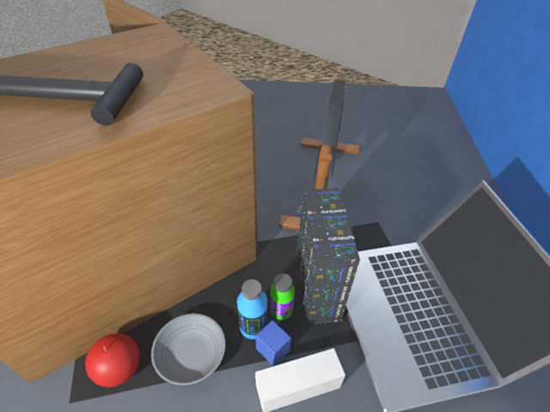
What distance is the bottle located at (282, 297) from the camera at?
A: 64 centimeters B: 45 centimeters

A

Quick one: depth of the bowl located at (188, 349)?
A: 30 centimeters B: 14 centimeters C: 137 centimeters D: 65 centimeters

D

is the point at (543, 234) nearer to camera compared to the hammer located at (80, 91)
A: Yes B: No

B

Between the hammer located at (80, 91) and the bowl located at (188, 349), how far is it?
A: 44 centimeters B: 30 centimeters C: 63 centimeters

A

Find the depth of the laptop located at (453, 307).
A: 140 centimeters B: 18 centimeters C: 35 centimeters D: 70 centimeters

D

